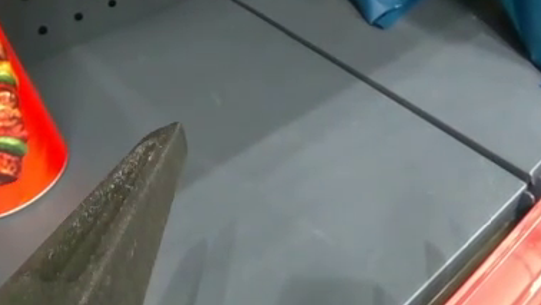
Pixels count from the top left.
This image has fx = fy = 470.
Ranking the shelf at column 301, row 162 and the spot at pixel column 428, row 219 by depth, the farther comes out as the shelf at column 301, row 162.
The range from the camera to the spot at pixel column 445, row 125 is 24.4 cm.
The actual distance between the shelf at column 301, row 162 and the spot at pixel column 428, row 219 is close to 6.8 cm.
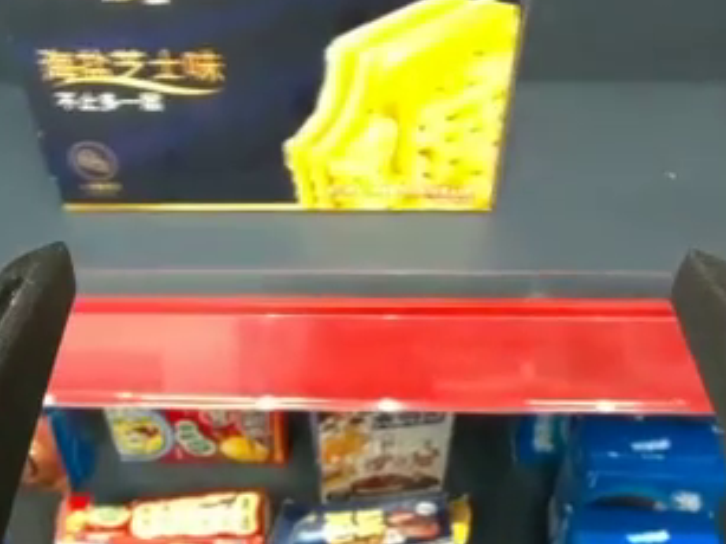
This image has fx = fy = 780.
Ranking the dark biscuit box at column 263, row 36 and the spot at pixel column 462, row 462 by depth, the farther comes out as the spot at pixel column 462, row 462.
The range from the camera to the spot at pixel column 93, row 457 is 64.4 cm.
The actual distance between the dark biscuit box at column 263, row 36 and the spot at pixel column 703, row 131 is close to 18.7 cm.
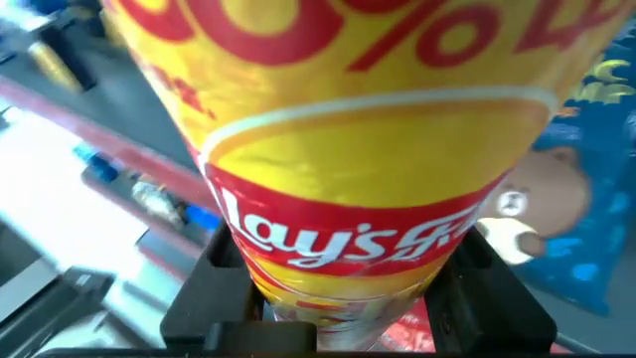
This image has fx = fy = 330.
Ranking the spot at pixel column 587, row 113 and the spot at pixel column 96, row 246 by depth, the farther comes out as the spot at pixel column 96, row 246.
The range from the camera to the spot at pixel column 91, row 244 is 148.0 cm.
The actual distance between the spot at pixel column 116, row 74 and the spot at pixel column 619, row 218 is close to 66.0 cm.
